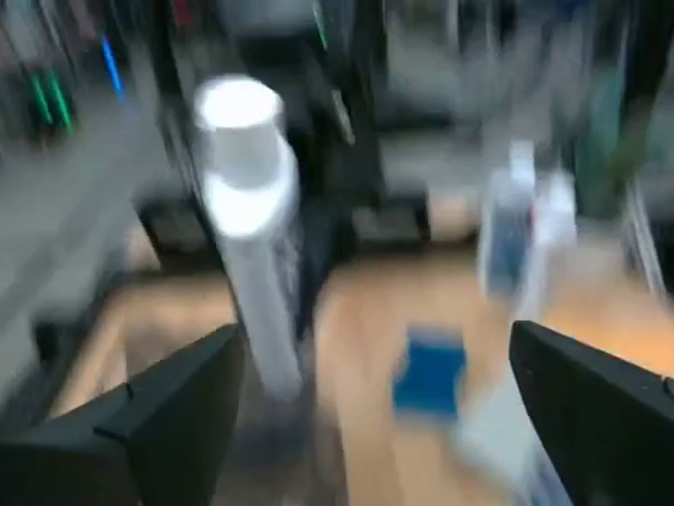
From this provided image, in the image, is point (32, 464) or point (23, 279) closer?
point (32, 464)

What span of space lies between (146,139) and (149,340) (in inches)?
158.97

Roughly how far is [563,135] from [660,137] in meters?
0.102

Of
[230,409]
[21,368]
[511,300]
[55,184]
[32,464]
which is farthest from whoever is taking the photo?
[55,184]

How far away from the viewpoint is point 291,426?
0.373 metres

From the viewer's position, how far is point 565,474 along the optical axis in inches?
3.40

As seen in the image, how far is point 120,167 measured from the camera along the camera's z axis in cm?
354.3

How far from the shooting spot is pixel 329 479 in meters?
0.393

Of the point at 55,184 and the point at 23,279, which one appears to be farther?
the point at 55,184

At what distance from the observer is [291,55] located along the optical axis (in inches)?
12.22

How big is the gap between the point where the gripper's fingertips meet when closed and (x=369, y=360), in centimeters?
41.6

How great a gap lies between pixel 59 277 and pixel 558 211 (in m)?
2.428

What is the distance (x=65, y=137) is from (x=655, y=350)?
497.3 cm

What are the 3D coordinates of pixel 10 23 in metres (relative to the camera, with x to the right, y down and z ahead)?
(-2.736, -1.923, 3.757)

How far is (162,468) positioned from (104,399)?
0.014 m

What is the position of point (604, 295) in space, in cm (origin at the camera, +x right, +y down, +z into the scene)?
(34.2, 5.5, 58.2)

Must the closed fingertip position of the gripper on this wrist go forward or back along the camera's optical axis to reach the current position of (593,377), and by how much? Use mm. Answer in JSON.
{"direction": "back", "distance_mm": 32}

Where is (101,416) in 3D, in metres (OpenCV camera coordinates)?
(-0.033, 0.023, 0.063)

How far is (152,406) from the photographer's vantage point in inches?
2.59

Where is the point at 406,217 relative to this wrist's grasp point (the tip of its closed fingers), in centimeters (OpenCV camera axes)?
(3.4, -4.2, 17.3)

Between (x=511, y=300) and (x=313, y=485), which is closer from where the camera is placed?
(x=313, y=485)

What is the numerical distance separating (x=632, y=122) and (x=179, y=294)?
1.924ft

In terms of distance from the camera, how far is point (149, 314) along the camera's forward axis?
0.604 meters

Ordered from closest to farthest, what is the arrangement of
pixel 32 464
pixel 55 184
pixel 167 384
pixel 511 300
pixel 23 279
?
pixel 32 464 → pixel 167 384 → pixel 511 300 → pixel 23 279 → pixel 55 184

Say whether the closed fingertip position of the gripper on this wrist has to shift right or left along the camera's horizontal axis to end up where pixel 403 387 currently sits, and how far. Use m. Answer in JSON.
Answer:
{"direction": "right", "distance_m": 0.058}

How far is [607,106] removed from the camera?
0.553 meters

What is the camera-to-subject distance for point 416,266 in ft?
2.180
